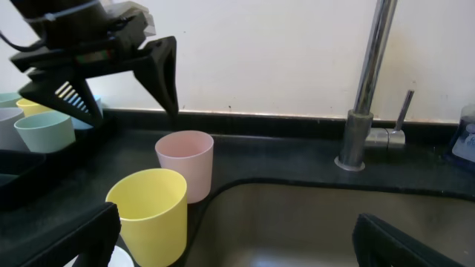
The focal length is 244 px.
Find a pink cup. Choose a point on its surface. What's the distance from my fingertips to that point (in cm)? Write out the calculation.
Where the fingertips would meet: at (236, 210), depth ≈ 9.9 cm
Pink cup: at (186, 165), depth ≈ 30.0 cm
Forward = object depth - fingertip depth = 30.0 - 9.9 = 20.1 cm
Right of the fingertips ≈ -6.1 cm
Down from the fingertips ≈ 0.5 cm
Distance = √(forward² + right² + down²) = √(20.1² + (-6.1)² + 0.5²) = 21.0 cm
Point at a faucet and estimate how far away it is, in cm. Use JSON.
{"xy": [367, 82], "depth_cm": 35.1}
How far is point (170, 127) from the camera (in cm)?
52.8
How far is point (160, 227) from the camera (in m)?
0.217
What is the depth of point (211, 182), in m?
0.380
